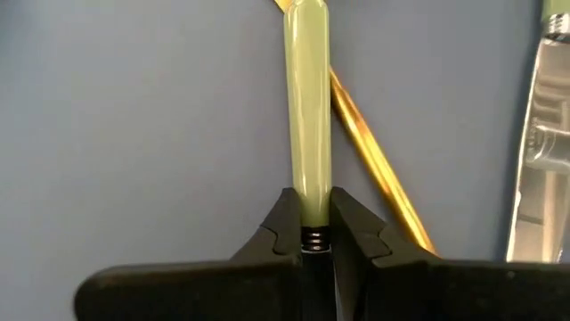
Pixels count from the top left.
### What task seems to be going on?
Picking up or placing a green-handled item

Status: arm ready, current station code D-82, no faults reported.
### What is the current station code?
D-82

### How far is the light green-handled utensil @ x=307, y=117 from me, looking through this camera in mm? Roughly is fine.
The depth is 102 mm.

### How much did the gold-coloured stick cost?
I can't tell its price from a photo.

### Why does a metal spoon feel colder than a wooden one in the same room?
Metal conducts heat away from your hand faster than wood does.

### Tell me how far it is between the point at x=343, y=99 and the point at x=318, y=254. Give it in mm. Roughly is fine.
Roughly 59 mm.

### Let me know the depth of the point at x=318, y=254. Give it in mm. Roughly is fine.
Close to 97 mm.

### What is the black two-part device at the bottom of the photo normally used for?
It is used for gripping and holding things.

